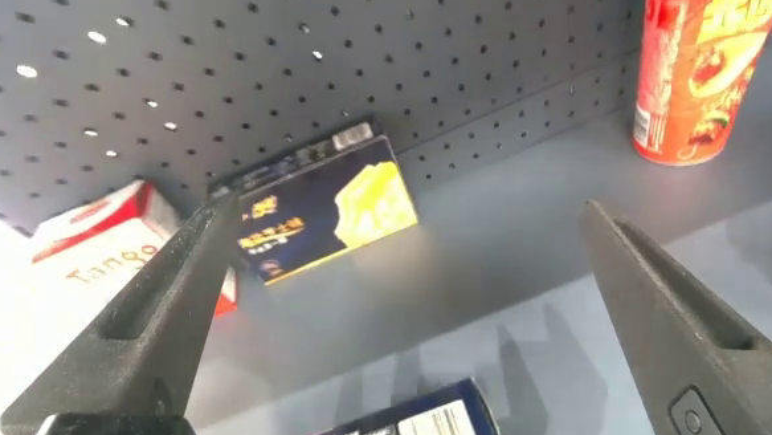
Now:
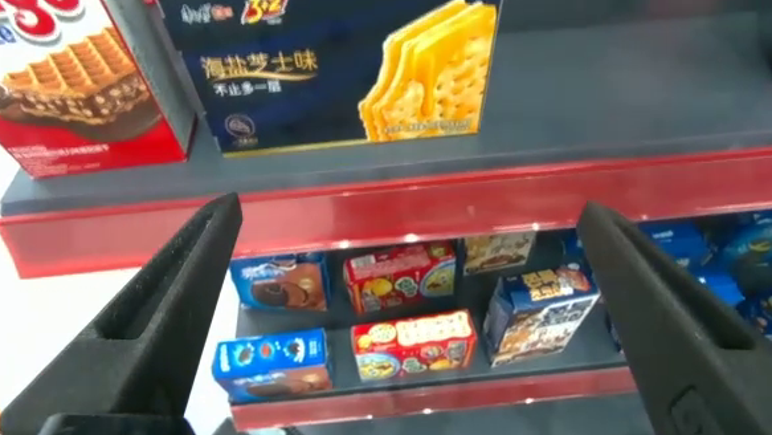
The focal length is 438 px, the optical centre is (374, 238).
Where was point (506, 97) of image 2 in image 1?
[529, 417]
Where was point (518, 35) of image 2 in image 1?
[519, 304]
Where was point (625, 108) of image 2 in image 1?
hidden
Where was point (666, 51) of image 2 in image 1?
hidden
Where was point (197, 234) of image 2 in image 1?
on the gripper
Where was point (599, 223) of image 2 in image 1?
on the gripper
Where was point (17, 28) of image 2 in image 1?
out of view
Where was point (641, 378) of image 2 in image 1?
on the gripper
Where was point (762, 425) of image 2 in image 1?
on the gripper
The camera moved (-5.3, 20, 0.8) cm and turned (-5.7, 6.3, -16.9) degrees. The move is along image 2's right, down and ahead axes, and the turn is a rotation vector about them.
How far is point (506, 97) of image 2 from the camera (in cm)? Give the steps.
In image 1: (529, 417)
Lens distortion: small
Corrected for the turn = (529, 417) rotated by (5.7, -6.3, 16.9) degrees = (424, 392)
Disparity in y = 392 - 97 = 295 px
Pixels from centre = 392 - 238 = 154 px
Depth = (focal length * move down - pixels from centre * move ahead) / disparity = (438 * 20 - 154 * 0.8) / 295 = (8760 - 123.2) / 295 = 8636.8 / 295 = 29.3 cm
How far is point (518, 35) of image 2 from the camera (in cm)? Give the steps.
In image 1: (519, 304)
Lens distortion: small
Corrected for the turn = (519, 304) rotated by (5.7, -6.3, 16.9) degrees = (448, 290)
Disparity in y = 290 - 35 = 255 px
Pixels from centre = 290 - 238 = 52 px
Depth = (focal length * move down - pixels from centre * move ahead) / disparity = (438 * 20 - 52 * 0.8) / 255 = (8760 - 41.6) / 255 = 8718.4 / 255 = 34.2 cm
